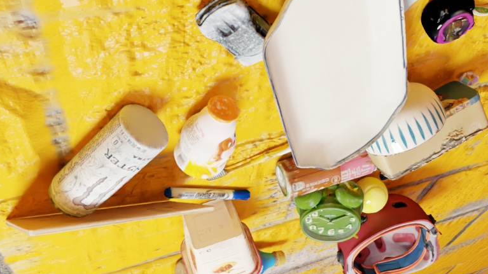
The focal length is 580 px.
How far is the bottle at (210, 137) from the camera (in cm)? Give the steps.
Edge pixels: (223, 95), (194, 177)
Actual size parallel to the image plane ≈ 9.8 cm
Size in pixels = √((223 - 194)² + (177 - 95)²) = 87 px
Distance = focal length · actual size / size in pixels = 580 · 9.8 / 87 = 65.3 cm
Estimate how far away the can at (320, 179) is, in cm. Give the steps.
Edge pixels: (277, 182), (368, 155)
Actual size parallel to the image plane ≈ 14.2 cm
Size in pixels = √((368 - 277)² + (182 - 155)²) = 95 px
Distance = focal length · actual size / size in pixels = 580 · 14.2 / 95 = 86.7 cm
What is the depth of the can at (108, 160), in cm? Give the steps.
Edge pixels: (60, 210), (156, 114)
Actual size parallel to the image plane ≈ 14.6 cm
Size in pixels = √((156 - 60)² + (210 - 114)²) = 136 px
Distance = focal length · actual size / size in pixels = 580 · 14.6 / 136 = 62.3 cm
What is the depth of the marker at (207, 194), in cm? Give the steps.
Edge pixels: (163, 193), (250, 194)
Actual size parallel to the image plane ≈ 12.5 cm
Size in pixels = √((250 - 163)² + (194 - 193)²) = 87 px
Distance = focal length · actual size / size in pixels = 580 · 12.5 / 87 = 83.3 cm
